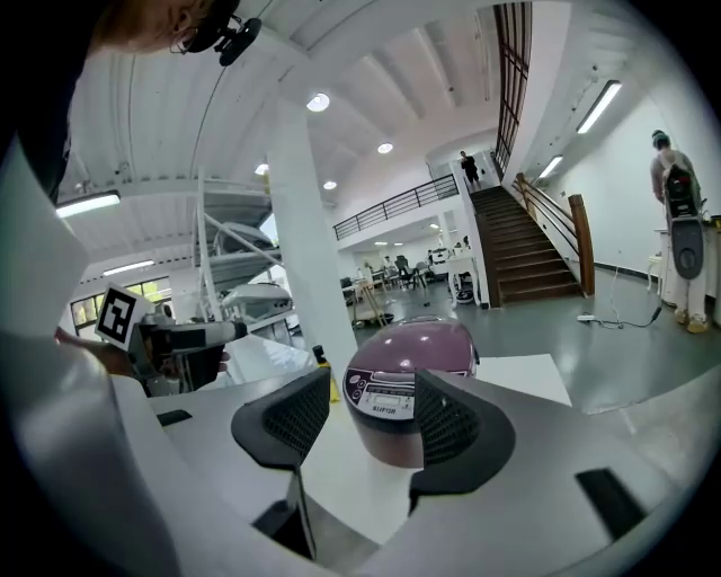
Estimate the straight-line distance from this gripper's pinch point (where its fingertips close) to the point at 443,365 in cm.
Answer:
20.6

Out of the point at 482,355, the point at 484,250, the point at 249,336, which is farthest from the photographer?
the point at 249,336

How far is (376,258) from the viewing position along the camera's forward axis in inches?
301.95

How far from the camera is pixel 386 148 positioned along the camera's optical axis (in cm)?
496.2

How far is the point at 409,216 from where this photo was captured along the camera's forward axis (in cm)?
622.7

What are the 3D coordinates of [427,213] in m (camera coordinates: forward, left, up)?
(5.833, -2.157, 2.695)

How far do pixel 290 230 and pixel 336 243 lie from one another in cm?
749.2

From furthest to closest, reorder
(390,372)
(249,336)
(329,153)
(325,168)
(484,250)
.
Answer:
(325,168) > (329,153) > (249,336) > (484,250) > (390,372)

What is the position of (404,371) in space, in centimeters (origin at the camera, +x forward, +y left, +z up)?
(25.9, -5.9, -13.9)

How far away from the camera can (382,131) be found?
5070 mm

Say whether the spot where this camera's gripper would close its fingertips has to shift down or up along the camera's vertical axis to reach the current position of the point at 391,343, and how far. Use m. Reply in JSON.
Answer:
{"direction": "down", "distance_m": 0.065}

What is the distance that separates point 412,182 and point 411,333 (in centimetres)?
733.8

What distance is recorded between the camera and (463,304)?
2.531 metres

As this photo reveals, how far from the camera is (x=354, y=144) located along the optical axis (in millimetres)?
5537

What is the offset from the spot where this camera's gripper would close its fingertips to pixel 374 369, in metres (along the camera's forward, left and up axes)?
(0.180, -0.017, -0.095)

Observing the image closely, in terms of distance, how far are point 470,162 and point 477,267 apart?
17.515ft

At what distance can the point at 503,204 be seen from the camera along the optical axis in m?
3.584

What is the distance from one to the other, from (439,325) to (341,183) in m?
8.879

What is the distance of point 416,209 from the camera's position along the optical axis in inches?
237.14

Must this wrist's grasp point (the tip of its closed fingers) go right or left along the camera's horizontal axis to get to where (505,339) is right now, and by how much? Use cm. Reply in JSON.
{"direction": "right", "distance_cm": 126.8}

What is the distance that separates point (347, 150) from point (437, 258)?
5534 millimetres

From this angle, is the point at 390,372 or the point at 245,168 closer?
the point at 390,372

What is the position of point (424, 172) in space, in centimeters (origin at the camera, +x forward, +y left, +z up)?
(579.6, -215.8, 445.8)

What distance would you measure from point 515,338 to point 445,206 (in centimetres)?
550.4

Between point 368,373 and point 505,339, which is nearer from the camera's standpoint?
point 368,373

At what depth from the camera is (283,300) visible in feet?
3.597

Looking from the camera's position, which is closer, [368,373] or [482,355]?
[368,373]
